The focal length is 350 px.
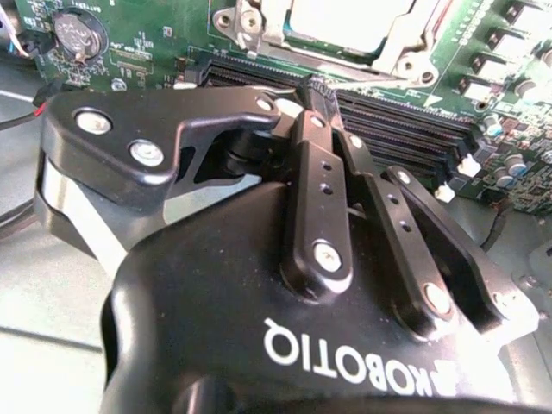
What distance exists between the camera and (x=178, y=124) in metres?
0.080

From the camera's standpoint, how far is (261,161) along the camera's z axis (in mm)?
107

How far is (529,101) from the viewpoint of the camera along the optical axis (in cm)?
14.9

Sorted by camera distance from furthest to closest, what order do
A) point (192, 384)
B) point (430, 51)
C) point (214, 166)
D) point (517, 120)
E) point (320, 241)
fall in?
point (517, 120) > point (430, 51) > point (214, 166) > point (320, 241) > point (192, 384)

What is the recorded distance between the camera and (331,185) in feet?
0.274

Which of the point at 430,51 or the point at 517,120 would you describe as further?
the point at 517,120

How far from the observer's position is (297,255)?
0.062m

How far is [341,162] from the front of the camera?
0.312ft

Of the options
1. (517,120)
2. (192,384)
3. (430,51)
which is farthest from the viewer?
(517,120)

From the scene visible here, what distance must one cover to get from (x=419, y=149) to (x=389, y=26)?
0.069 meters

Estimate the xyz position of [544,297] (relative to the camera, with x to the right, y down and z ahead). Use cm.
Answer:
(13.2, 4.5, 16.6)

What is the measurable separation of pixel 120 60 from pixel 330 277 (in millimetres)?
162

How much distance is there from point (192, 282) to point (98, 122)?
1.57 inches

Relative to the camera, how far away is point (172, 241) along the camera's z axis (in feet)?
0.197

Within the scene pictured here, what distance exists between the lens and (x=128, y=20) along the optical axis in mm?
153

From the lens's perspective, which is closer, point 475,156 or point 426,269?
point 426,269

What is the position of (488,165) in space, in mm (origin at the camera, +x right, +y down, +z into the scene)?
(116, -22, 185)

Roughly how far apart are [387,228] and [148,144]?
5.6 centimetres

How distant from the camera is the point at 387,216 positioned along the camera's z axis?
83 millimetres

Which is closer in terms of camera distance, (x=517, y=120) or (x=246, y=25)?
(x=246, y=25)

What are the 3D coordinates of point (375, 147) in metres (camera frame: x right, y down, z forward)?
(0.054, -0.031, 0.183)

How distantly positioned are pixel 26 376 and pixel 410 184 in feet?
0.435

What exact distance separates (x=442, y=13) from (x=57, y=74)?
0.609 feet
